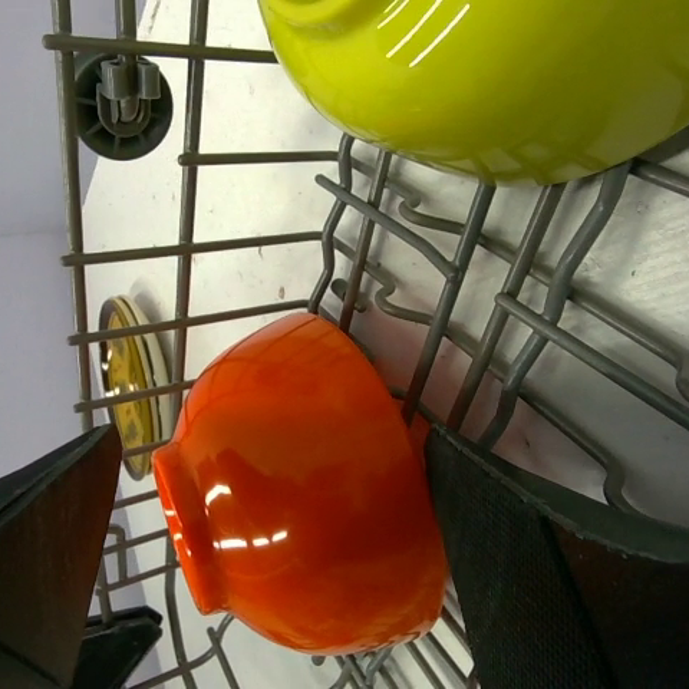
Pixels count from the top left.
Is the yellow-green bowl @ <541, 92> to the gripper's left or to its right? The yellow-green bowl @ <541, 92>? right.
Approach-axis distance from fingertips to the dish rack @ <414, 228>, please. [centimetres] About 5 cm along the axis.
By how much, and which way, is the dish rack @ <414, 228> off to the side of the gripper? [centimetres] 4 cm right or so.
